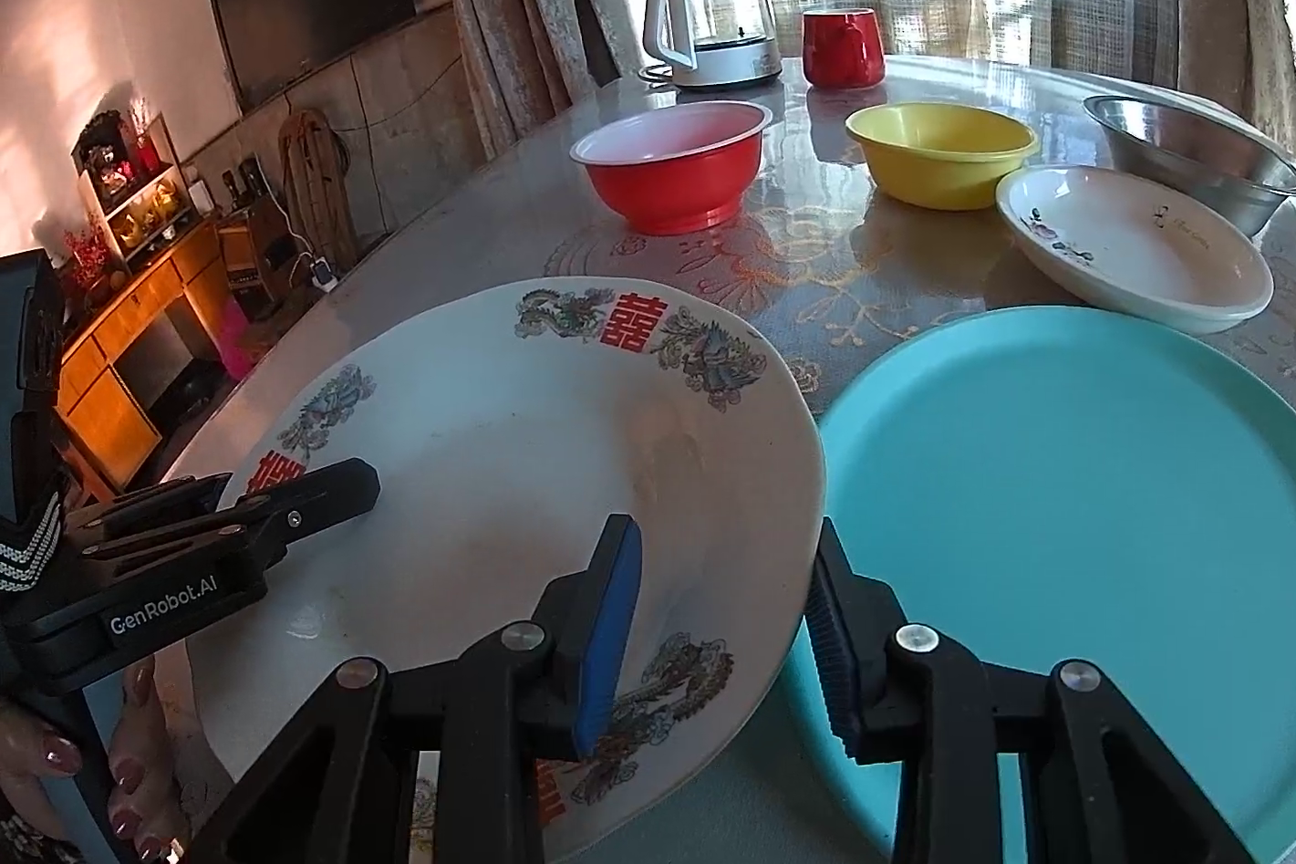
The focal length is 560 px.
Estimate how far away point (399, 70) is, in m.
1.17
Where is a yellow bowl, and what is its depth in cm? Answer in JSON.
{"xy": [929, 152], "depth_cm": 25.3}
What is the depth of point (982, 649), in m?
0.11
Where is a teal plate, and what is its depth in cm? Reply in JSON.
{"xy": [1056, 482], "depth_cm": 14.3}
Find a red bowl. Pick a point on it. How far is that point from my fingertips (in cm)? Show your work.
Where the fingertips would meet: at (722, 534), depth ≈ 12.9 cm
Red bowl: at (676, 169), depth ≈ 25.9 cm
Forward = object depth - fingertip depth = 25.9 - 12.9 = 13.0 cm
Right of the fingertips ≈ -2.1 cm
Down from the fingertips ≈ -13.9 cm
Distance = sqrt(forward^2 + right^2 + down^2) = sqrt(13.0^2 + (-2.1)^2 + (-13.9)^2) = 19.1 cm
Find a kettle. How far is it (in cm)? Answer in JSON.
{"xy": [707, 16], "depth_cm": 57.0}
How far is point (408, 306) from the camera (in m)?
0.30
